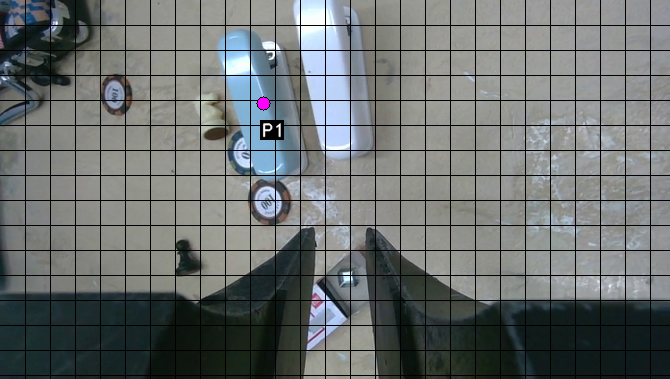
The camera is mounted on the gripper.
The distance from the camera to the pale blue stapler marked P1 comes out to 23.0 cm.
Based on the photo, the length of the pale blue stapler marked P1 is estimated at 10.1 cm.
